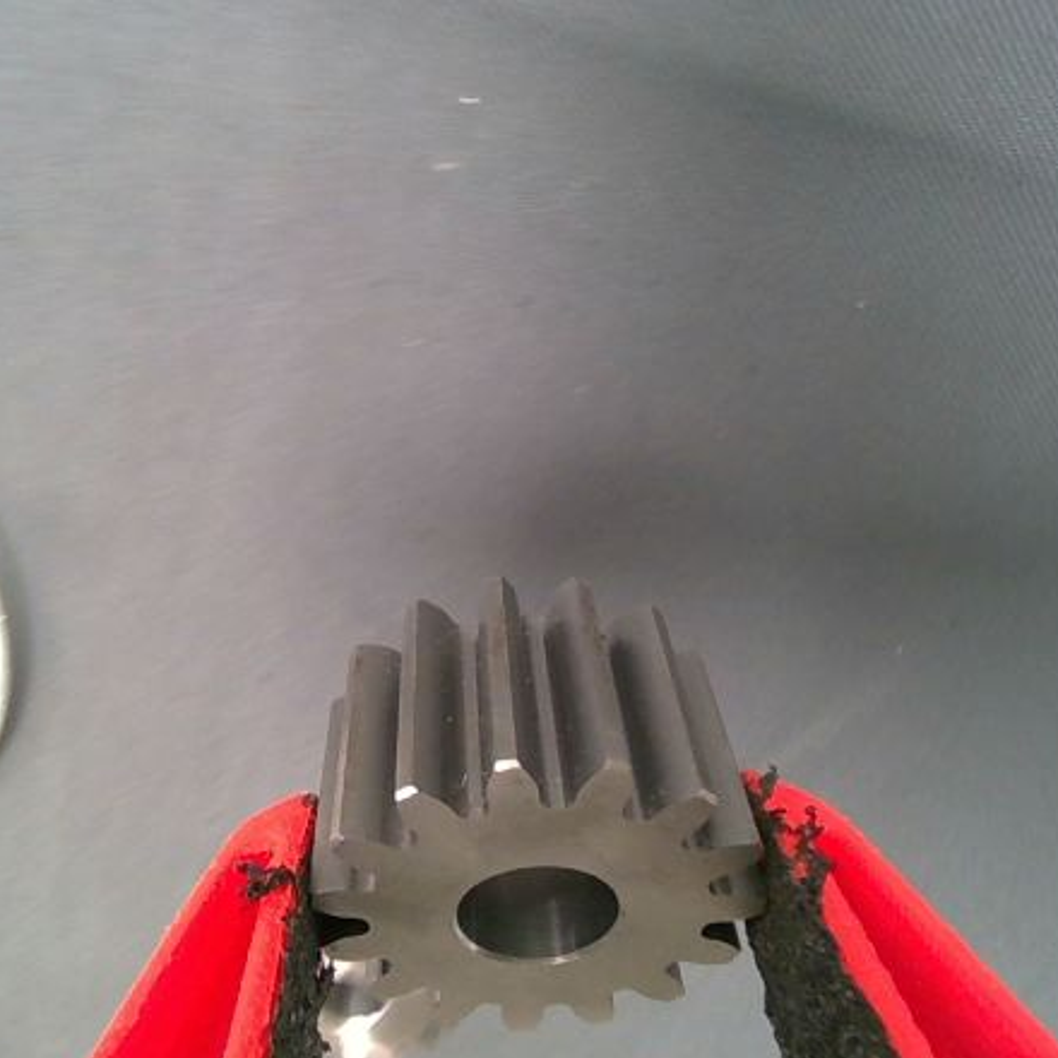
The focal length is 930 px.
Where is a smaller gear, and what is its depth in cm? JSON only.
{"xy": [539, 842], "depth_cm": 7.8}
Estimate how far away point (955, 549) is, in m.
0.18
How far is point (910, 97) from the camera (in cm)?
14.2
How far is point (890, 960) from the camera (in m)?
0.07
